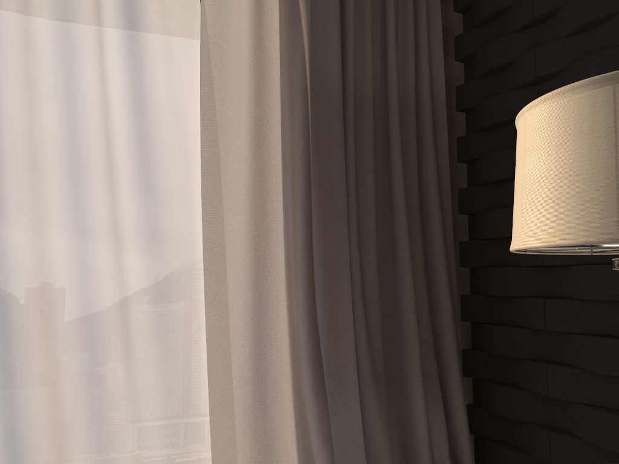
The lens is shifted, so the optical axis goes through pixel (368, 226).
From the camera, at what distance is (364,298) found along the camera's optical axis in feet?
5.75

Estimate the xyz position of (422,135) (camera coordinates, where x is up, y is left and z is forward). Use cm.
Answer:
(35, -21, 205)

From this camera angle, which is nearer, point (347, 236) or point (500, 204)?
point (347, 236)

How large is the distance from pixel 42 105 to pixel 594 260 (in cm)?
152

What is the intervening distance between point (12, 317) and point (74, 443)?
0.35 m

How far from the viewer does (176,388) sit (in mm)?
1464

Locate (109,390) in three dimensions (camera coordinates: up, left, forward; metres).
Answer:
(-0.41, 0.65, 1.33)

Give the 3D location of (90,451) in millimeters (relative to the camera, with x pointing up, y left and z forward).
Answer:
(-561, 691, 1326)

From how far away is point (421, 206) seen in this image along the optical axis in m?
2.04

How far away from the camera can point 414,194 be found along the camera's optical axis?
197cm

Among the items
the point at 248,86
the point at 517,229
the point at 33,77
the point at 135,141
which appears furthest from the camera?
the point at 248,86

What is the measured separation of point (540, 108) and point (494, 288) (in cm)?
111

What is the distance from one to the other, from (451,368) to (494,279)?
0.36 metres

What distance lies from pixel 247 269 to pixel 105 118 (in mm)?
559

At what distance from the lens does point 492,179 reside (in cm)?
185

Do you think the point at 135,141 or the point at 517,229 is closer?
the point at 517,229

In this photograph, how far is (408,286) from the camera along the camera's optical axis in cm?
180

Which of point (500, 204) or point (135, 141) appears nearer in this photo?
point (135, 141)

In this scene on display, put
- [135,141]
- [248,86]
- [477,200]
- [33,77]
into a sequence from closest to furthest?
[33,77] → [135,141] → [248,86] → [477,200]

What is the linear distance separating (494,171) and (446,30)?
77 cm

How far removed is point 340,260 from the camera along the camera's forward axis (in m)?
1.71

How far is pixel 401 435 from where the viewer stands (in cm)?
179

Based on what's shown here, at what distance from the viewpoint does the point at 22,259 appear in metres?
1.23
